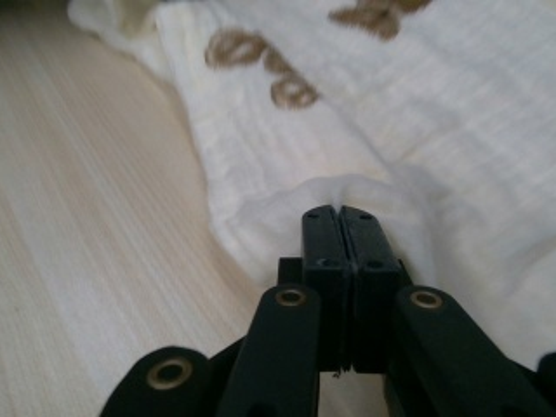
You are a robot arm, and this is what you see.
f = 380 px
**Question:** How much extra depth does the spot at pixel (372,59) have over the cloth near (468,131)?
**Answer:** 2.6 cm.

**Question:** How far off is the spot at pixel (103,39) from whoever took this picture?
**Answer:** 20.6 cm.

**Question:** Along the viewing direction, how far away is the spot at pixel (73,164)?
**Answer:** 16.7 cm.

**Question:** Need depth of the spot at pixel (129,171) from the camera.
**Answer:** 16.1 cm.

